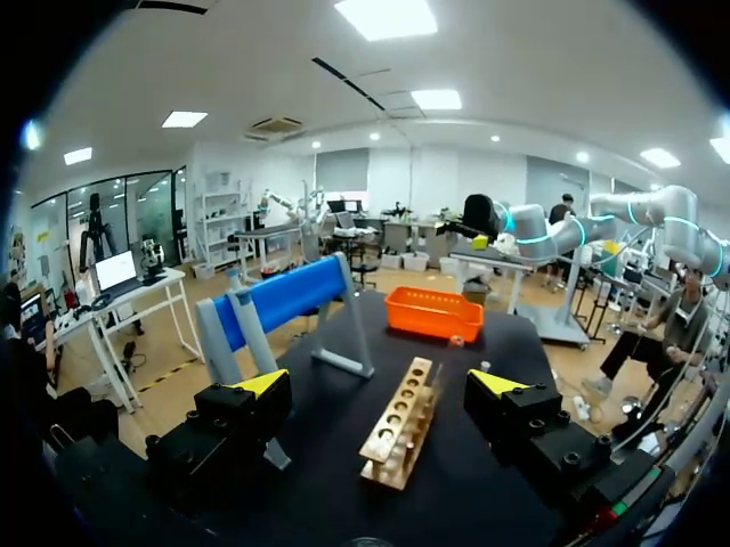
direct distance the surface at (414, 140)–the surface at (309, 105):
252 cm
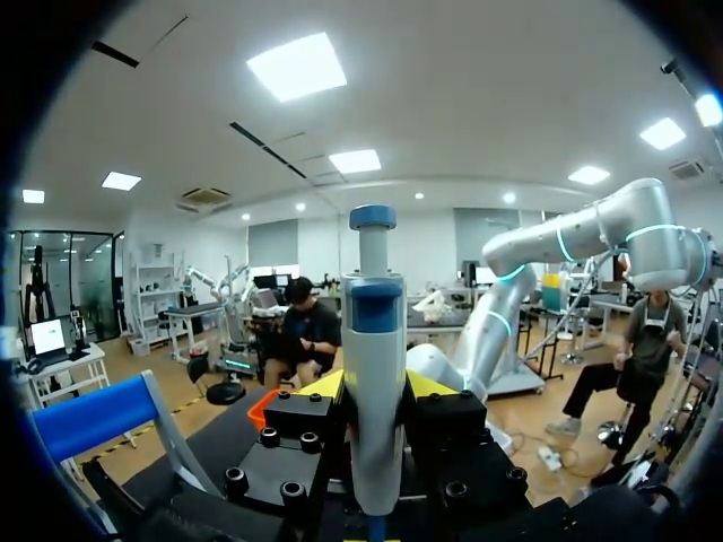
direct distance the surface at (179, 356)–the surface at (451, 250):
550 cm
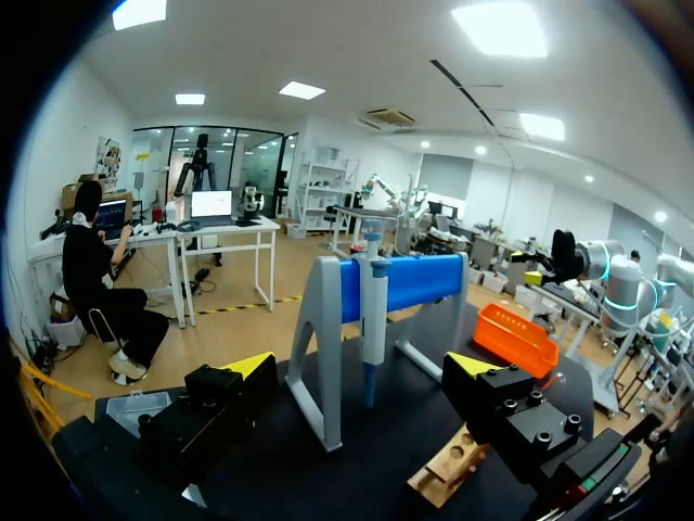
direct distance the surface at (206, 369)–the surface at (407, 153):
662 cm
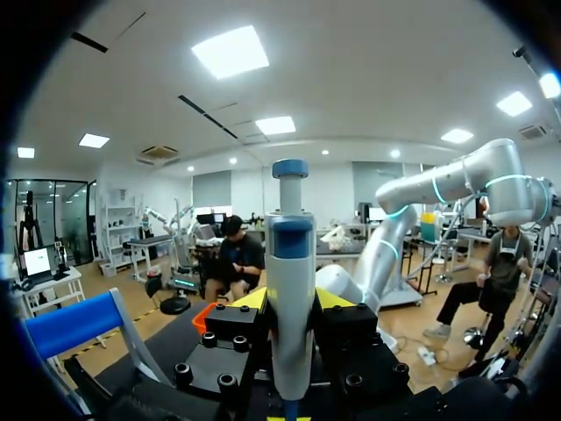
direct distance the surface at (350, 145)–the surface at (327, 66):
247 cm
